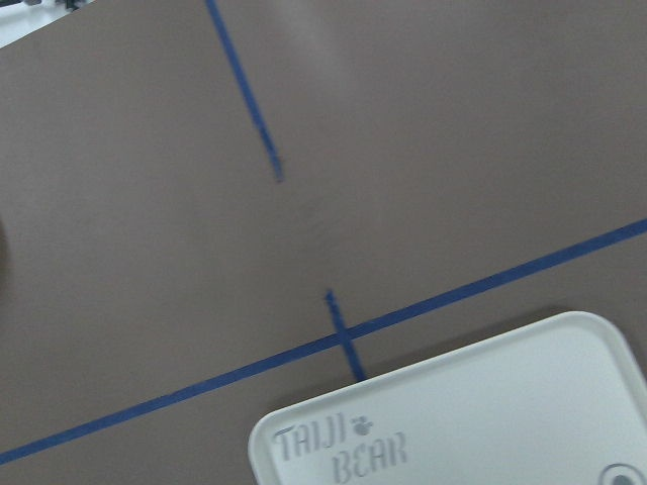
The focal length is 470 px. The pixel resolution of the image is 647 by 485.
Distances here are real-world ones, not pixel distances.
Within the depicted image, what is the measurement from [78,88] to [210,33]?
146 millimetres

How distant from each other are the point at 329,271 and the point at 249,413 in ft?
0.456

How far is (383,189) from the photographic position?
1.318ft

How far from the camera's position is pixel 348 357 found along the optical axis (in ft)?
1.278

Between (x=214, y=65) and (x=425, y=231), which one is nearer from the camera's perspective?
(x=425, y=231)

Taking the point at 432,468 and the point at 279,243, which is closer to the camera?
the point at 432,468

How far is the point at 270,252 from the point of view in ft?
1.356

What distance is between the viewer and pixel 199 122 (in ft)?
1.447

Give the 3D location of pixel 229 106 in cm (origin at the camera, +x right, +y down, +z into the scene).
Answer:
(-8.7, -12.9, 43.7)

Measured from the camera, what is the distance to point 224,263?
420mm

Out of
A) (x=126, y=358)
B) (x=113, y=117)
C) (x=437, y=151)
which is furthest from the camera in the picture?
(x=113, y=117)

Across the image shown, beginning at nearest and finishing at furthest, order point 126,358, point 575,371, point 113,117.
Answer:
point 575,371, point 126,358, point 113,117

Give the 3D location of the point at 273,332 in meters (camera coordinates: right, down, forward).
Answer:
(-0.043, 0.075, 0.404)

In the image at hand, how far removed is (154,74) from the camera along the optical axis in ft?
1.496

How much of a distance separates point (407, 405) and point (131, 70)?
403 millimetres

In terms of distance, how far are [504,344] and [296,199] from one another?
0.208 m

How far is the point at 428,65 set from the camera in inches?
16.06

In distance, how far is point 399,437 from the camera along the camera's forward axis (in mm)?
371

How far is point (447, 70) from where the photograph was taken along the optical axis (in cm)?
40.4

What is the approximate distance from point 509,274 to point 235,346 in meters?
0.236

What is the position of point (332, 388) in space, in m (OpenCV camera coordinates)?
(0.007, 0.119, 0.390)

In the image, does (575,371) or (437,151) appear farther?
(437,151)

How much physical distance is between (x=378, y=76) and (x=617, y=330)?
0.925ft
